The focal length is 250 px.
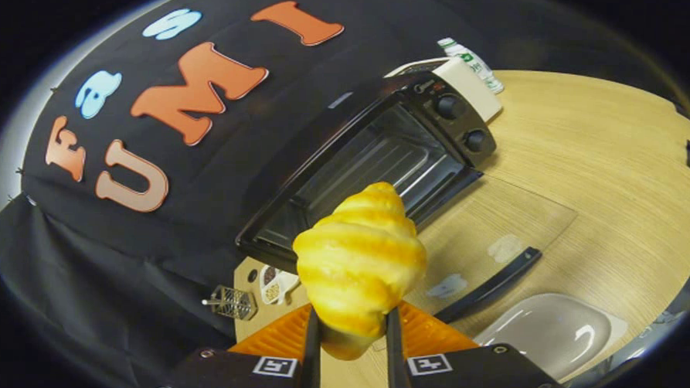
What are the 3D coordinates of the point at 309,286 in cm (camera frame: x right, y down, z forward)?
(-1.9, 5.4, 12.1)

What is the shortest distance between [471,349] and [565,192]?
27.2 centimetres

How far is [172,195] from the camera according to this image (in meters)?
0.727

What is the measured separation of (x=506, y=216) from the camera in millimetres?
269

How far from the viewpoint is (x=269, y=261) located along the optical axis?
332mm

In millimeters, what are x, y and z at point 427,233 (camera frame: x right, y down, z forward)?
(122, 64, 353)

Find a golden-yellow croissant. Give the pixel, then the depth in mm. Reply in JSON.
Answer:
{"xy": [358, 265], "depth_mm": 116}

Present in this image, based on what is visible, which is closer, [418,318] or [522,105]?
[418,318]

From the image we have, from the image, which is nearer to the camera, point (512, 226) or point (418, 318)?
point (418, 318)

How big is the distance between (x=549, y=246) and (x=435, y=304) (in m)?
0.162

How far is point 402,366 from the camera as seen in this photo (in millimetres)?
67

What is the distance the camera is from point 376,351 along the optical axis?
0.277 m

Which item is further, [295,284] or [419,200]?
[295,284]

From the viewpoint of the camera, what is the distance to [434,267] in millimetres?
308

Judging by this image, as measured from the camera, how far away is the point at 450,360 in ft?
0.206

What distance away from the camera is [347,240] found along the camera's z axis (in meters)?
0.120

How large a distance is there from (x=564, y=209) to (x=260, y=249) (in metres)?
0.390

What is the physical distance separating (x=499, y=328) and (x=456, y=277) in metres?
0.100

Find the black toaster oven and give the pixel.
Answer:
(385, 161)
